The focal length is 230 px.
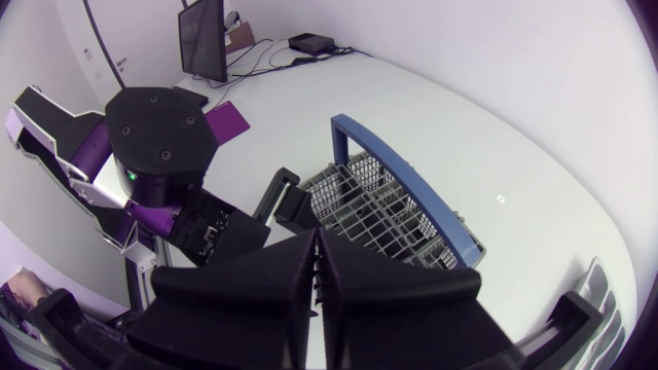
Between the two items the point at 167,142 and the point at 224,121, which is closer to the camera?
the point at 167,142

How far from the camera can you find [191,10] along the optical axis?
78.2 centimetres

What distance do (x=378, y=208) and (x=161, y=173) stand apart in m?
0.232

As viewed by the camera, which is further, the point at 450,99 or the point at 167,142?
the point at 450,99

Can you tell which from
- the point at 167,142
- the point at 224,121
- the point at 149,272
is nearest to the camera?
the point at 167,142

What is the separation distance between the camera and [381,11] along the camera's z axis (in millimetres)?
661

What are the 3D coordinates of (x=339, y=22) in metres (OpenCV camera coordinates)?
(0.090, -0.670, 0.878)

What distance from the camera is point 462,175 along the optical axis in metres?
0.419

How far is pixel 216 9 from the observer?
2.046 feet

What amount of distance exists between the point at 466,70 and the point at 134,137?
0.745 metres

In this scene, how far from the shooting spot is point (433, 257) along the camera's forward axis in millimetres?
219

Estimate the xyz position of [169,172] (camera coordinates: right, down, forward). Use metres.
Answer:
(-0.075, -0.001, 0.099)

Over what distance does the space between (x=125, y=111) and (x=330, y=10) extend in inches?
41.73

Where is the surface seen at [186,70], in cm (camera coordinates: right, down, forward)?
(-75.7, -58.6, 108.4)

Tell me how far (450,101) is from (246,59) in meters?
1.033

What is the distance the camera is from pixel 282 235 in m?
0.406

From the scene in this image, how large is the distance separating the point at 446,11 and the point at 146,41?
8.805ft

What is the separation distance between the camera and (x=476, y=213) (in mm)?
359

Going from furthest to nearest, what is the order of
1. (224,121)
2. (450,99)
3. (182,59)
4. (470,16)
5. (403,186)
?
1. (182,59)
2. (224,121)
3. (450,99)
4. (470,16)
5. (403,186)

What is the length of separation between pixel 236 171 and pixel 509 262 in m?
0.607

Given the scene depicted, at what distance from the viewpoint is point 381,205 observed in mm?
278

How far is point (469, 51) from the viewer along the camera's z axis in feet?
1.616
